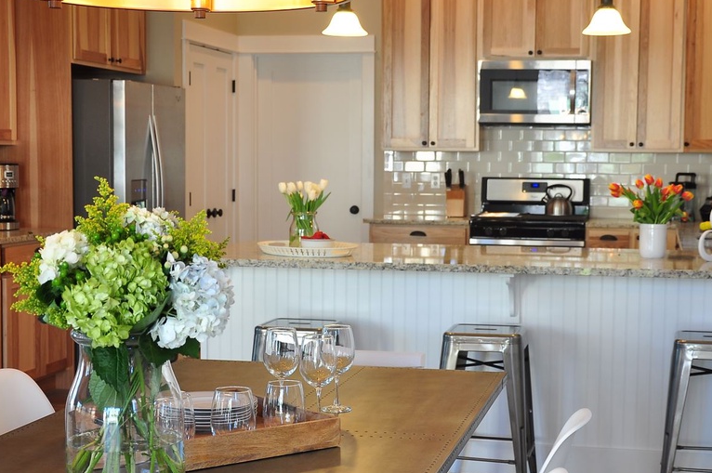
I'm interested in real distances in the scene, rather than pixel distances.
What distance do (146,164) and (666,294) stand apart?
10.6 ft

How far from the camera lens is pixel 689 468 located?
3953 millimetres

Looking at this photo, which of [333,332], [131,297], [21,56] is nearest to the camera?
[131,297]

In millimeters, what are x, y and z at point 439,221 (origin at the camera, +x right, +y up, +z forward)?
(554, 98, 6969)

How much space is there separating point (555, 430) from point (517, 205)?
314 centimetres

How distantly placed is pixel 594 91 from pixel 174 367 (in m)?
4.58

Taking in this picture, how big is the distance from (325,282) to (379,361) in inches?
45.8

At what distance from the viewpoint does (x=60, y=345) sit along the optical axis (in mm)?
5851

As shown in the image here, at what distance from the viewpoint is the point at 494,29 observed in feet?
22.6

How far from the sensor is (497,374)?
9.44ft

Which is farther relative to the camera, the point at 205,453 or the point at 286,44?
the point at 286,44

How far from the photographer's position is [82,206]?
241 inches

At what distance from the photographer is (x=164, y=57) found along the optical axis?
22.2ft

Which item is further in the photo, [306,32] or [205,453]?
[306,32]

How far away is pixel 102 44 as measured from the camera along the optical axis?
6.19m

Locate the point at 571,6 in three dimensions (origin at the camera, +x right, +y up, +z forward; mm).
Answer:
(1386, 1478, 6756)

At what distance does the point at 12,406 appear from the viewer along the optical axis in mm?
2602

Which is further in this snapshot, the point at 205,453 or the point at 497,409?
the point at 497,409

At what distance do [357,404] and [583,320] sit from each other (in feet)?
6.48

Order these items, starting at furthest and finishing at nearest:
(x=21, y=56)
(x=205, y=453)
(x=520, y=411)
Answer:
(x=21, y=56), (x=520, y=411), (x=205, y=453)

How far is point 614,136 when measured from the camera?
680 centimetres

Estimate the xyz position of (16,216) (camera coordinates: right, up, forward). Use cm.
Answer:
(-189, 11, 599)

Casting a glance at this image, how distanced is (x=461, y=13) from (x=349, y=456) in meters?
5.24
